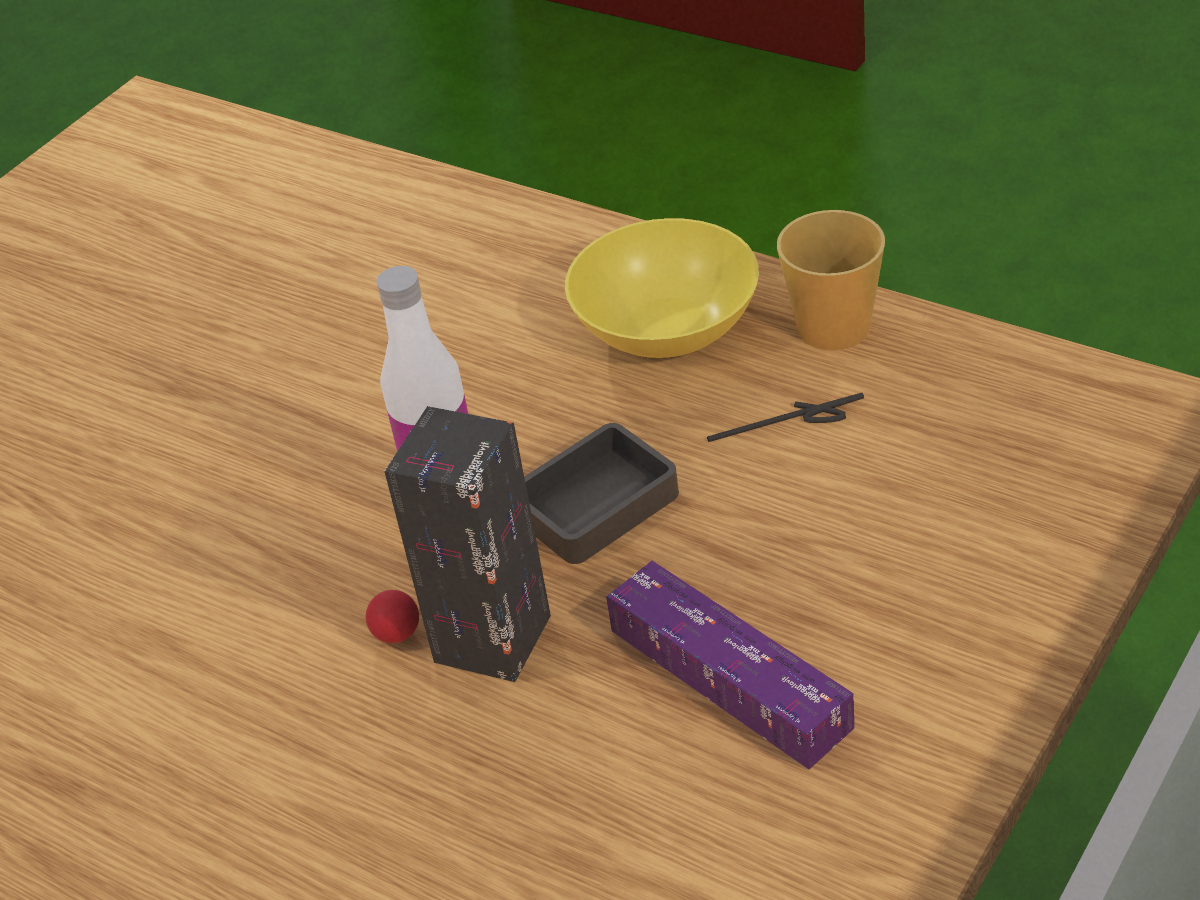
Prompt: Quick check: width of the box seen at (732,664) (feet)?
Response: 0.2

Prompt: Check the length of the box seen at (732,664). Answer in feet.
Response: 0.7

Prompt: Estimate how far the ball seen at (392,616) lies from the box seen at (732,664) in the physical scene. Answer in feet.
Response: 0.8

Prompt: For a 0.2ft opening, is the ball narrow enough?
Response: Yes

